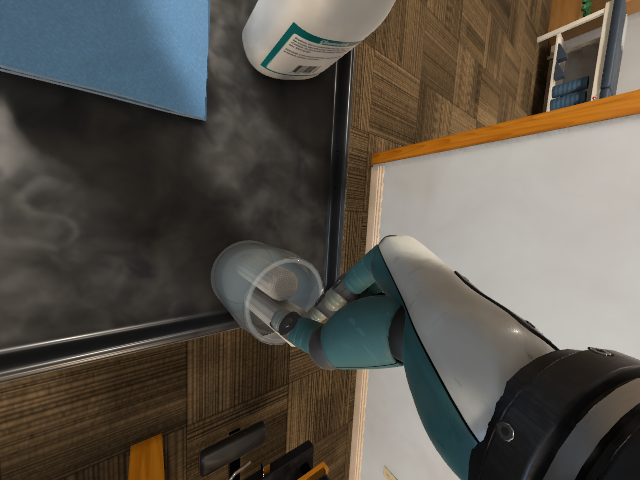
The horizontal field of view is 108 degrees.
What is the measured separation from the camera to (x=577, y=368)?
1.98 inches

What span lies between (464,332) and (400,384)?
62.61 inches

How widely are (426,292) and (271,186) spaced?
23.3 centimetres

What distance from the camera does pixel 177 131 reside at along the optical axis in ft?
0.725

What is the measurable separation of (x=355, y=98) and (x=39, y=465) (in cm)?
200.8

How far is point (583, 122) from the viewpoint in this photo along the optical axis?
2.529 ft

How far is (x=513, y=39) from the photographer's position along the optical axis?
259.2 cm

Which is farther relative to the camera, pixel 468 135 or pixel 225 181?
pixel 468 135

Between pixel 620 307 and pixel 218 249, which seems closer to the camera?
pixel 218 249

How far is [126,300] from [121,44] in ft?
0.695

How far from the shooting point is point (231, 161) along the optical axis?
0.827 ft

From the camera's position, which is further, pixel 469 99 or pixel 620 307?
pixel 469 99

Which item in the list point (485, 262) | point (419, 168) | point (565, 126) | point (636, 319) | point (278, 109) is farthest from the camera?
point (419, 168)

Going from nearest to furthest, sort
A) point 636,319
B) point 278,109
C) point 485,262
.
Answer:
point 278,109, point 636,319, point 485,262

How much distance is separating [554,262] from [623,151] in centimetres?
38.2

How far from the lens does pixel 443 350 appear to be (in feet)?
0.226

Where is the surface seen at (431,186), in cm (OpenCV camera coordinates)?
(57.2, -27.4, 120.2)

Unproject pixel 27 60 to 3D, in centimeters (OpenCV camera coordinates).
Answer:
(-19.7, -12.1, 15.8)

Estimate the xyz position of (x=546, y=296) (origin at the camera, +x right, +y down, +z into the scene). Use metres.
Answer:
(0.829, 0.207, 0.858)

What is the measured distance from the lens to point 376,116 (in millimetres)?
1482

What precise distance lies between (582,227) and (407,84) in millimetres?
1360

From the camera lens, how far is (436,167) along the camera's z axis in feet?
3.870

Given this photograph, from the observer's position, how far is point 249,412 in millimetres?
1183
